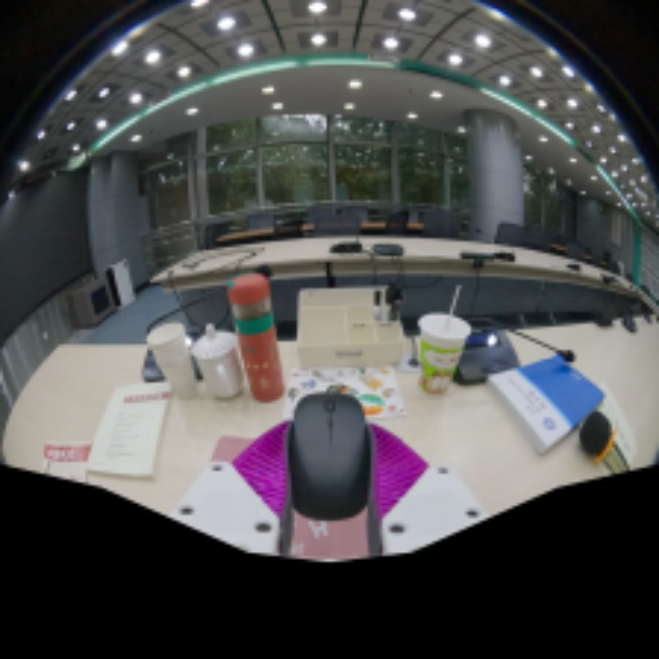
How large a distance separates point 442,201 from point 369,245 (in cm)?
430.4

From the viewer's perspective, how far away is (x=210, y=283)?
1581 millimetres

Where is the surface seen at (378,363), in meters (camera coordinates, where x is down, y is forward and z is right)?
(0.073, 0.533, 0.101)

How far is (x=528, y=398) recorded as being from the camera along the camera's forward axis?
36.4 cm

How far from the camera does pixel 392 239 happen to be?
216.1 cm

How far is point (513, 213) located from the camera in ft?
9.514

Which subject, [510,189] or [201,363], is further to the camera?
[510,189]

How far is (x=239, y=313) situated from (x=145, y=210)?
5697 millimetres

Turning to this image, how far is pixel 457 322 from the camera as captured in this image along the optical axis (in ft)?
1.356

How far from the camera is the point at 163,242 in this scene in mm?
4289

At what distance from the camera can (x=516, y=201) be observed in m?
2.800

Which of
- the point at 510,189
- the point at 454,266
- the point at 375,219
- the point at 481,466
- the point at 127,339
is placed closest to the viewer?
the point at 481,466

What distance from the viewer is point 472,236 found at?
11.957ft

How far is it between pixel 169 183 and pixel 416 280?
497.1 cm

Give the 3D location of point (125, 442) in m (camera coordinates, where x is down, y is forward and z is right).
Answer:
(0.209, 0.315, -0.375)

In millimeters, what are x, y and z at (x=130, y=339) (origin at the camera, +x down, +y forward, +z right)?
(124, 2223, -2218)

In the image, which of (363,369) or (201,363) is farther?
(363,369)

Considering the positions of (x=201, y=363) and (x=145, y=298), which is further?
(x=145, y=298)

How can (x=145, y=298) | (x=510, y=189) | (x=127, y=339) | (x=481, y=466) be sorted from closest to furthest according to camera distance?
(x=481, y=466) < (x=127, y=339) < (x=510, y=189) < (x=145, y=298)

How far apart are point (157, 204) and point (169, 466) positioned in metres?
5.653

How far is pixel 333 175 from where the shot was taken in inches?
174.65

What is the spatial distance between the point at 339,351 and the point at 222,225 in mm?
4623

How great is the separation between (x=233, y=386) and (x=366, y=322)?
30.7cm
